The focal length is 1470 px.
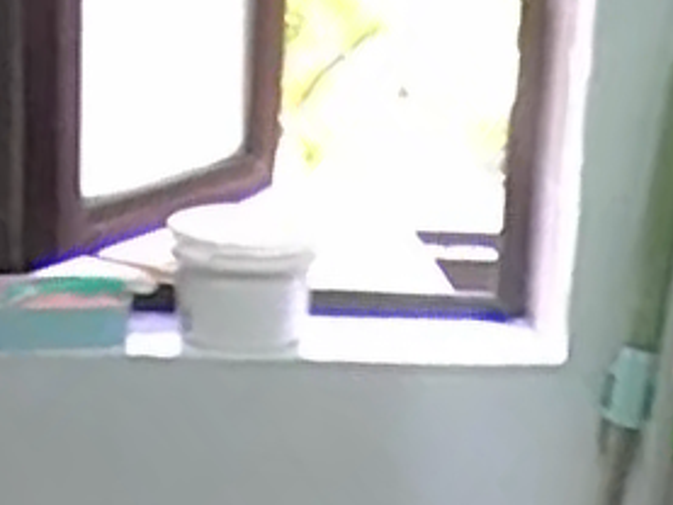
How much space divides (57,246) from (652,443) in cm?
57.6

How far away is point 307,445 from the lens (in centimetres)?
137.7

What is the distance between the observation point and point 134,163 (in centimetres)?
148.9

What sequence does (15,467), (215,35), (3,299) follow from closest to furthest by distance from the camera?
(3,299) → (15,467) → (215,35)

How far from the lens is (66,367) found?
1.237 meters

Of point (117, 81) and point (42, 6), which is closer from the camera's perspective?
point (42, 6)

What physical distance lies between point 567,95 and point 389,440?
363mm

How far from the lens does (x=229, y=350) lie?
1274mm

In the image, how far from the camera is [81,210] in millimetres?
1375

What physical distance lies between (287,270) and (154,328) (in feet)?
0.437

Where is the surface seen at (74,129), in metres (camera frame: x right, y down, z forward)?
(-0.237, -0.111, 1.336)

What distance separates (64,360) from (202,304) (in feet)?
0.404

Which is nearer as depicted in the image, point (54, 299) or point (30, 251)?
point (54, 299)

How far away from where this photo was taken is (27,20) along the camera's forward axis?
125.7 centimetres

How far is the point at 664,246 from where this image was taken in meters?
1.200

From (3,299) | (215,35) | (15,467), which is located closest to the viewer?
(3,299)

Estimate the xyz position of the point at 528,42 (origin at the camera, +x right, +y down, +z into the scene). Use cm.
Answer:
(17.0, -18.6, 130.3)

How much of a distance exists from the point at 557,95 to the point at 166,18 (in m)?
0.456

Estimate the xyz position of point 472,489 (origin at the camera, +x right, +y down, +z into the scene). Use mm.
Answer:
(131, 229, 1412)

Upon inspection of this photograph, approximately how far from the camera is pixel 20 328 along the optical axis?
119.3 centimetres

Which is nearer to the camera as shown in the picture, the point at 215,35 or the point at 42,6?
the point at 42,6

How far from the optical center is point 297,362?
4.190ft

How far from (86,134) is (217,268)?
26.8 cm
